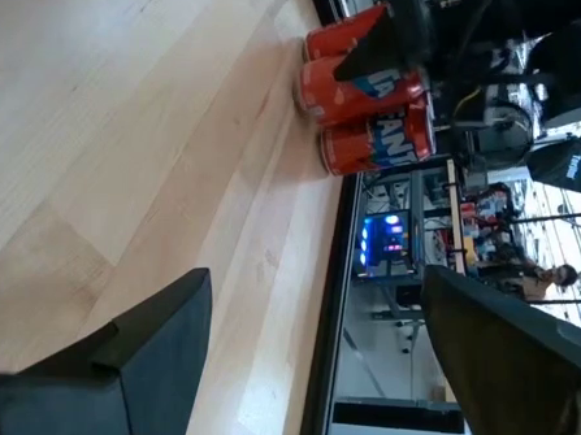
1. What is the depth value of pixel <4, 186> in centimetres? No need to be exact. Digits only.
16
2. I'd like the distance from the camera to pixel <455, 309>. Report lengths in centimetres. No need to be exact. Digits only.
9
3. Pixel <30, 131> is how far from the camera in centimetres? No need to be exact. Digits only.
17
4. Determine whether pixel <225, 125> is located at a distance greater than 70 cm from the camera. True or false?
false
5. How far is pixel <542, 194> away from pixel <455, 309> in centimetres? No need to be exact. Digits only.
396
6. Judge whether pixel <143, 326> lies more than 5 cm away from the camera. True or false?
true
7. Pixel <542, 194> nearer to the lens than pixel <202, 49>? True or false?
false
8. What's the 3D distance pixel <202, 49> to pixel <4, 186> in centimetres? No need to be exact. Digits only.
19
